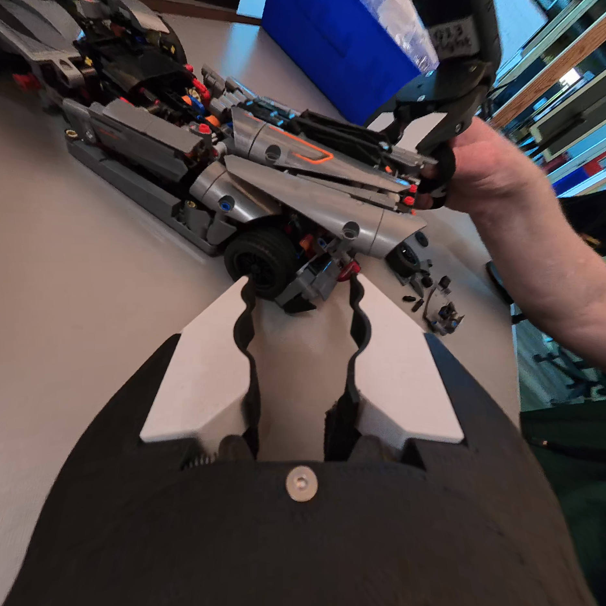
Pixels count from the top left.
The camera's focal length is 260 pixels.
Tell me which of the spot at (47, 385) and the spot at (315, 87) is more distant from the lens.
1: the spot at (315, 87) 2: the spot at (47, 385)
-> 1
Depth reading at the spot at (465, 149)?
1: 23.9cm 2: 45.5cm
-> 1
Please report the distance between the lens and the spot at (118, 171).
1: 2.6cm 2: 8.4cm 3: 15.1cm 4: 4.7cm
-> 3
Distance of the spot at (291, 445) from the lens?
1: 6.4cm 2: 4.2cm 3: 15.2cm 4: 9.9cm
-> 3
